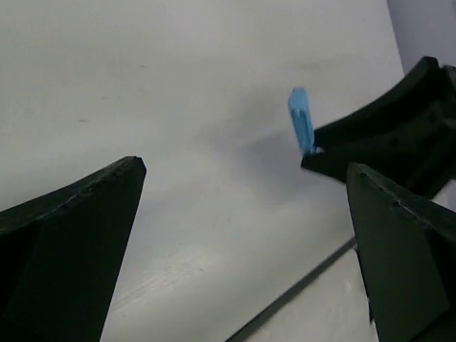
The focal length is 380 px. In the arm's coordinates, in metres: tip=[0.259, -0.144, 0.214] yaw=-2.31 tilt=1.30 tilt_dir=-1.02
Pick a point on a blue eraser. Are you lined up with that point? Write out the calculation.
Blue eraser: pixel (299, 99)
Where the gripper would land if lowered vertically: (64, 201)
Error right in the picture ≈ 0.096 m
Error up in the picture ≈ 0.070 m
Picture right, in the arm's axes = (cos(yaw), sin(yaw)) = (cos(-2.31), sin(-2.31)) = (-0.674, -0.739)
Picture up, in the arm's axes = (-sin(yaw), cos(yaw)) = (0.739, -0.674)
Move = error right · picture right + error up · picture up = 0.096 · (-0.674, -0.739) + 0.070 · (0.739, -0.674) = (-0.013, -0.118) m
New position = tip + move = (0.259, -0.144) + (-0.013, -0.118) = (0.246, -0.262) m
Length of the move = √((-0.013)² + (-0.118)²) = 0.119 m
Lined up (within 0.02 m)? 0.119 ≥ 0.02, so no
